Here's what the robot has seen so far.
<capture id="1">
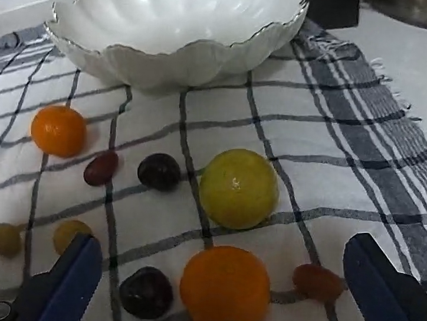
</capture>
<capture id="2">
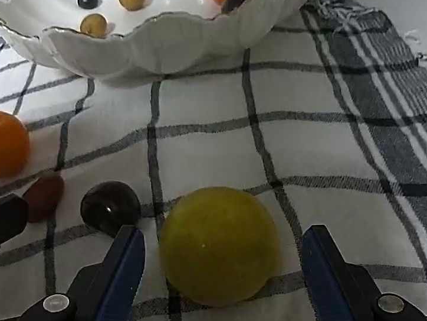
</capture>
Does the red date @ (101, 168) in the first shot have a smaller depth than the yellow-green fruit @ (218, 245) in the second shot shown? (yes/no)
no
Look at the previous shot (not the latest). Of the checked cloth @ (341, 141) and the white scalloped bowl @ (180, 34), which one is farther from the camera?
white scalloped bowl
